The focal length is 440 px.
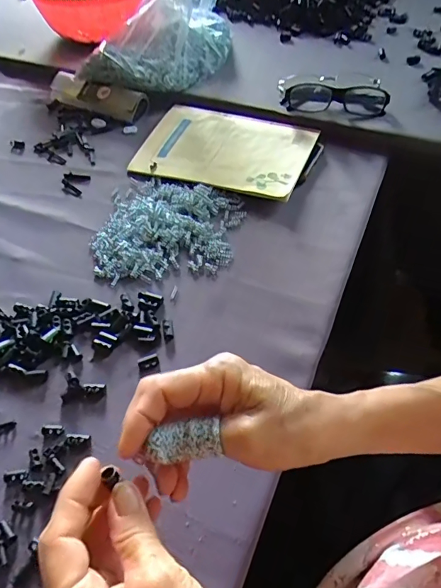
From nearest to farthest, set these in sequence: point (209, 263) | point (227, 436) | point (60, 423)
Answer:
point (227, 436), point (60, 423), point (209, 263)

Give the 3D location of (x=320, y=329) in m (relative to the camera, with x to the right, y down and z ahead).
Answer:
(0.090, 0.032, 0.400)

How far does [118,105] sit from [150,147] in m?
0.12

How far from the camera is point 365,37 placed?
2.408 feet

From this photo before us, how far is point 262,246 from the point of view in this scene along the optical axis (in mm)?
465

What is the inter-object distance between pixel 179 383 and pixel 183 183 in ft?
1.12

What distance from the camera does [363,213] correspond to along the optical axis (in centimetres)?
49.1

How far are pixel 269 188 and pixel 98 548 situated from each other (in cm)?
38.9

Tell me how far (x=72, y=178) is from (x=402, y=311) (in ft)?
1.77

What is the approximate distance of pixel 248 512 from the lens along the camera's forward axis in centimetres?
30.5

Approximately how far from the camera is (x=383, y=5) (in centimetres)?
81.2

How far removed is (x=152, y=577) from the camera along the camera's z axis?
0.19 metres

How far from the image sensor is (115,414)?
1.172 ft

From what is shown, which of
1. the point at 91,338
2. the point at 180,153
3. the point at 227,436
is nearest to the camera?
the point at 227,436

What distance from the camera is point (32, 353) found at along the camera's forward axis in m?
0.39

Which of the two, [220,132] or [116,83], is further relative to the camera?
[116,83]

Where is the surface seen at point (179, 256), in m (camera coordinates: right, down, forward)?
(-0.043, -0.039, 0.459)

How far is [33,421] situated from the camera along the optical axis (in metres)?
0.36

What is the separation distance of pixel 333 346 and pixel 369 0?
64.5cm

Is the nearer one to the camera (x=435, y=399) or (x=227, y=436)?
(x=227, y=436)

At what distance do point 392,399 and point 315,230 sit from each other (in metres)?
0.24

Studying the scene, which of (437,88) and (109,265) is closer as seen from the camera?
(109,265)

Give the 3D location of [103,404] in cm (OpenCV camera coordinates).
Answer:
(-9.6, 9.1, 36.2)
